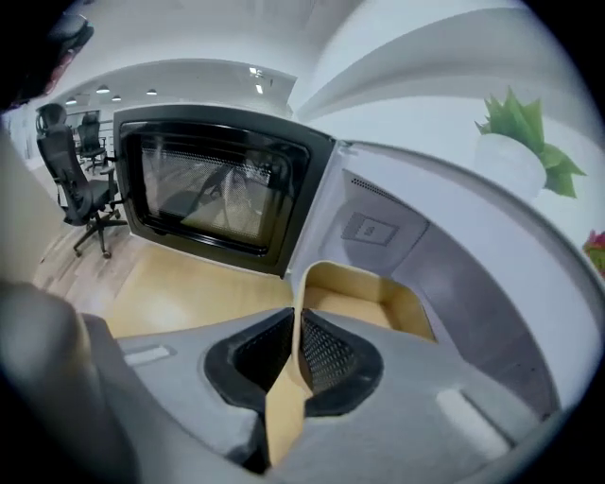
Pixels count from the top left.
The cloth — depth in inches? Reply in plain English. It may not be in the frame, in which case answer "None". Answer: None
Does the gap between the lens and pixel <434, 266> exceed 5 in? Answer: Yep.
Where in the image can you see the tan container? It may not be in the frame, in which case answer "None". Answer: <373, 288>
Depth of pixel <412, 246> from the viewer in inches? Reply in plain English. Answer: Close to 11.6 in.
